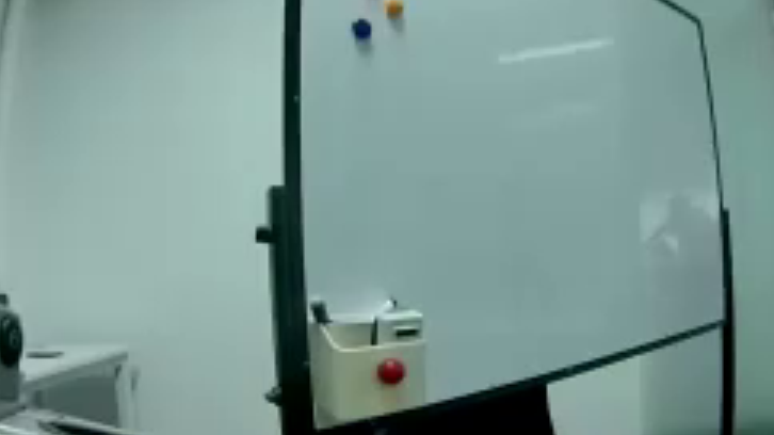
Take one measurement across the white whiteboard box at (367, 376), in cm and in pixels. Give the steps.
Real span ≈ 11.9 cm
Edges: (367, 321), (367, 420)
Apparent span = 420 − 321 = 99 px
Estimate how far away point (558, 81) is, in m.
0.878
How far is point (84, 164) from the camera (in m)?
1.888
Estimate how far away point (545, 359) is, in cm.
83.0
